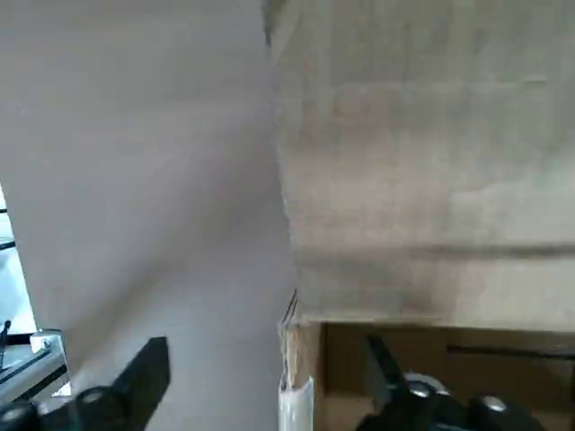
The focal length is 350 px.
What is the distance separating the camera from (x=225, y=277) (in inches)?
14.08

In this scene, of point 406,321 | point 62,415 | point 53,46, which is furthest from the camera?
point 53,46

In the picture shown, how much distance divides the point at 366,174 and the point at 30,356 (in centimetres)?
44.6

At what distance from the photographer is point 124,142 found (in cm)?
35.2

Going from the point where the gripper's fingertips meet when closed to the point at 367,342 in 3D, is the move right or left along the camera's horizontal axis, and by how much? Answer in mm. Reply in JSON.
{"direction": "right", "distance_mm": 39}

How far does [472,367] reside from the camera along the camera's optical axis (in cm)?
32.4

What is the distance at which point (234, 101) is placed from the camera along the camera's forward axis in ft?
1.070

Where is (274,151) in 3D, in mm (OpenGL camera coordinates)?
(-13, 62, -329)

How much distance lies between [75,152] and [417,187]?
0.363 metres

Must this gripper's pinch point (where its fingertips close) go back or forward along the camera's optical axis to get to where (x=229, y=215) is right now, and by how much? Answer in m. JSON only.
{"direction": "forward", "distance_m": 0.190}

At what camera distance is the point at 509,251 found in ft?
0.453

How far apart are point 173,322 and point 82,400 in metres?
0.296

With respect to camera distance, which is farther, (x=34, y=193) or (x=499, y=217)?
(x=34, y=193)

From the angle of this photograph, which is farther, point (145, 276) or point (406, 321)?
point (145, 276)

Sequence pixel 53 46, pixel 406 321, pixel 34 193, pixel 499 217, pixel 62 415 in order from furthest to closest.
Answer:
pixel 34 193 > pixel 53 46 > pixel 406 321 > pixel 499 217 > pixel 62 415

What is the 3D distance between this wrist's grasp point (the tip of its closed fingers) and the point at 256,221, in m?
0.195

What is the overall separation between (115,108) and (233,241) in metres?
0.179

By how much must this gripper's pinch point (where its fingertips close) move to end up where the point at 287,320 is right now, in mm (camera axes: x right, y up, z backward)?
(8, 12, 11)

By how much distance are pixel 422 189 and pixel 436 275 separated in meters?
0.042

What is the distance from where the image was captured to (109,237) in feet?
1.221

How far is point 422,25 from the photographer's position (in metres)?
0.102

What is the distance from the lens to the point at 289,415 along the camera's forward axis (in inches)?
5.76

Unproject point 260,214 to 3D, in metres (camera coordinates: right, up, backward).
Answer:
(-0.027, 0.003, -0.340)

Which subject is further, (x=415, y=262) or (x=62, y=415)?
(x=415, y=262)

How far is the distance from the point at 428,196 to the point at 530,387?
0.997 feet

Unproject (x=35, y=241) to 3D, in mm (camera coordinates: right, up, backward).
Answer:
(-285, -28, -389)

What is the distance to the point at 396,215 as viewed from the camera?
0.135 m
